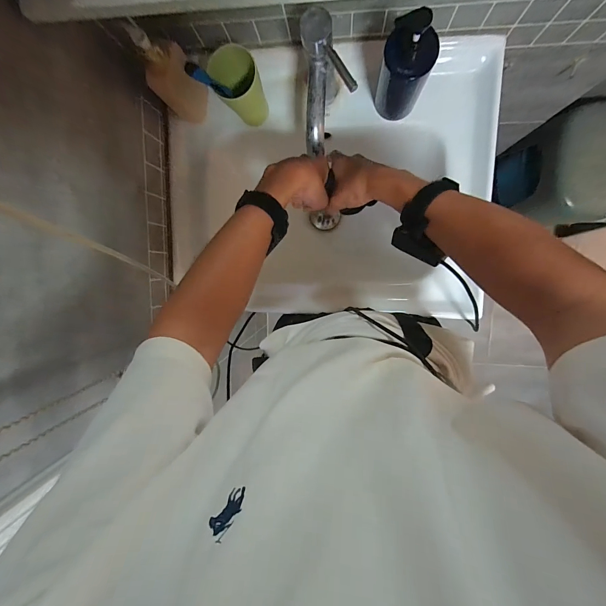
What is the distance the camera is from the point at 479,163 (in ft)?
1.818

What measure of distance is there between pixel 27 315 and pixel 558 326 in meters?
0.491

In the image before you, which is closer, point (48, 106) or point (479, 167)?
point (48, 106)

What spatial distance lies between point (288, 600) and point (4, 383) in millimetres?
339

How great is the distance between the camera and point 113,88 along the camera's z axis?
46.1cm

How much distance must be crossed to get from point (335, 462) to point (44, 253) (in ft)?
1.218

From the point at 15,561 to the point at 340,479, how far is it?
7.05 inches

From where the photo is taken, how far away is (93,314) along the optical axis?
0.417 m

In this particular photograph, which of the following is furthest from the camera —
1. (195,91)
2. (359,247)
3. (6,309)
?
(359,247)

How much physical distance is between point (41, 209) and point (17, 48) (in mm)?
157

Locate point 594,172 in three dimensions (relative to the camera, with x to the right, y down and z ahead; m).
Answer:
(0.807, -0.361, 0.878)

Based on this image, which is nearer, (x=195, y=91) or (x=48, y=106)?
(x=48, y=106)

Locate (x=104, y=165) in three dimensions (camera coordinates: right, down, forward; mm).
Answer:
(-268, -186, 429)

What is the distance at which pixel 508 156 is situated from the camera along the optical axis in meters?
1.066

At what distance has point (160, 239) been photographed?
0.581m

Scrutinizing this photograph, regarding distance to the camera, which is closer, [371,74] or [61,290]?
[61,290]

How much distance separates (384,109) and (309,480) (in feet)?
1.918

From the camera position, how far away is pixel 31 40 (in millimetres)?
334

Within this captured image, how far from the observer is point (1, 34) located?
30.7 cm

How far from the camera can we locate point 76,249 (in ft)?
1.277

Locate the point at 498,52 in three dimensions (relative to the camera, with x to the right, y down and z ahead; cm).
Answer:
(32.1, -41.3, 52.1)

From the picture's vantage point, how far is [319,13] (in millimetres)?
406

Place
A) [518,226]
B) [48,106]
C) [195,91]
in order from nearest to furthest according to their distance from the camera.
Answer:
[518,226], [48,106], [195,91]
